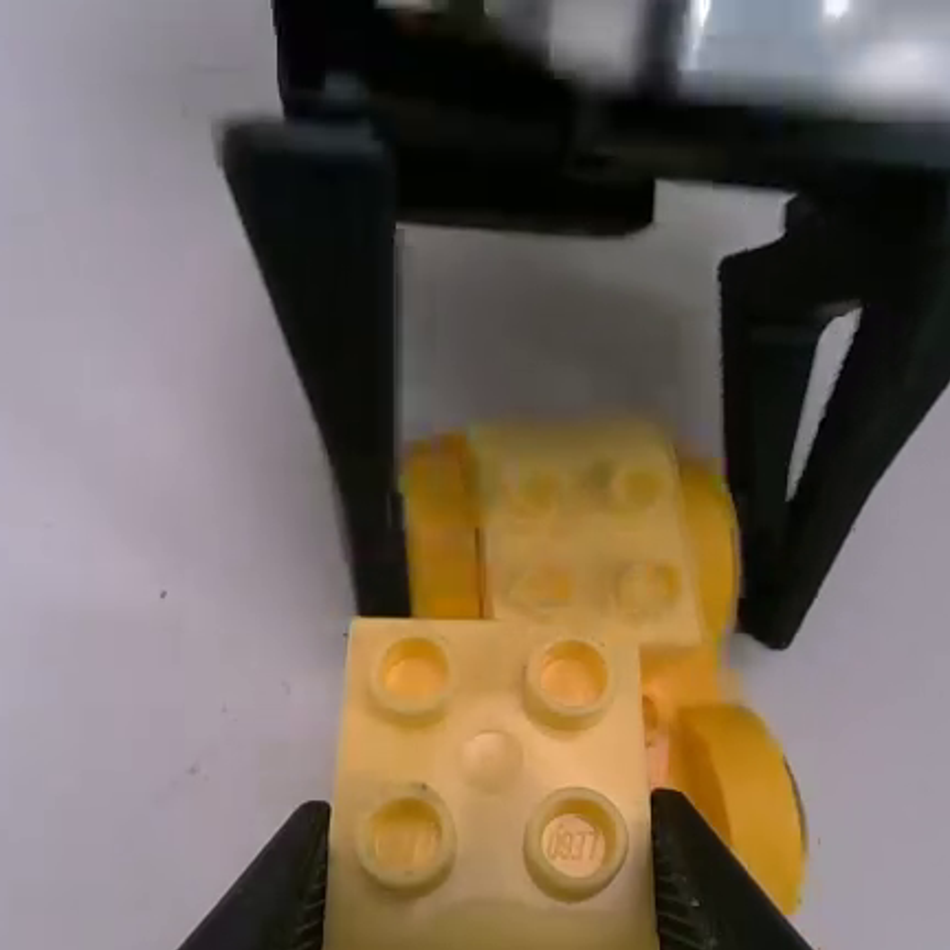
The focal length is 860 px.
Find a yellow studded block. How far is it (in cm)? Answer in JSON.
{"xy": [489, 911], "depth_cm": 7.9}
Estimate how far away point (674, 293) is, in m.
0.20
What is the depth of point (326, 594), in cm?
16.5
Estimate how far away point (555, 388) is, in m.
0.19
